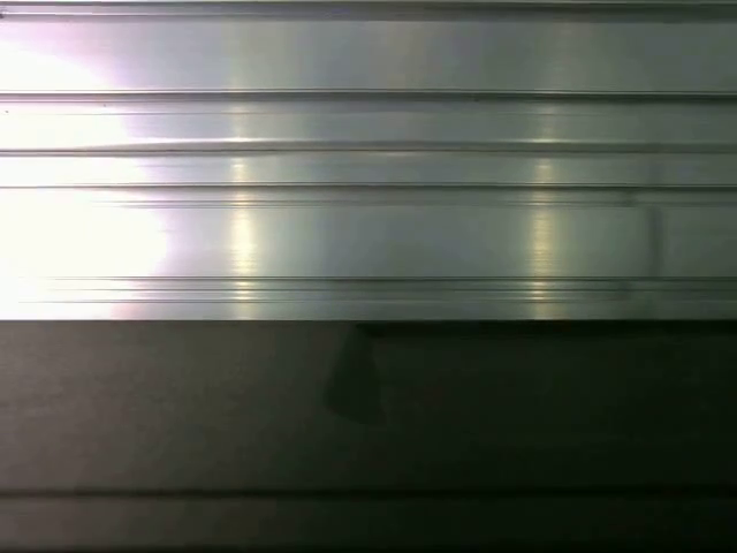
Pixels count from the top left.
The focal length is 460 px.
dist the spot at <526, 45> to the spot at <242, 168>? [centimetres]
13.7 cm

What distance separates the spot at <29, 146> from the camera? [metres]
0.204 m

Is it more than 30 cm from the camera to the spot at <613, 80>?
No

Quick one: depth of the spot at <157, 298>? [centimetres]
22.2 cm

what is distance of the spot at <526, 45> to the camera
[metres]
0.198 m

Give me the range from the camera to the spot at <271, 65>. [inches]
7.9 in

